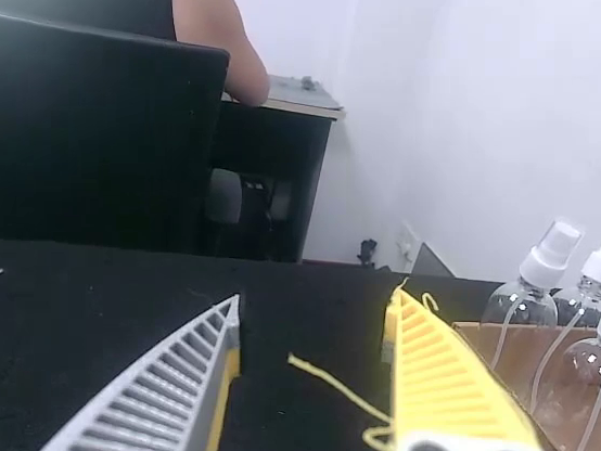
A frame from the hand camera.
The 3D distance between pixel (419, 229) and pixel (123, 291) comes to 115.7 centimeters.
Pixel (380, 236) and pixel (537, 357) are 141.2 centimeters apart.
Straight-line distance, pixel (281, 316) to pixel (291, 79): 146.4 centimeters.
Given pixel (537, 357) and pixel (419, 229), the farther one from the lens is pixel (419, 229).
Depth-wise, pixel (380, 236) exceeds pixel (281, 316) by 131.3 centimeters.
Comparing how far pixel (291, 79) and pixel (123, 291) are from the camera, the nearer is pixel (123, 291).
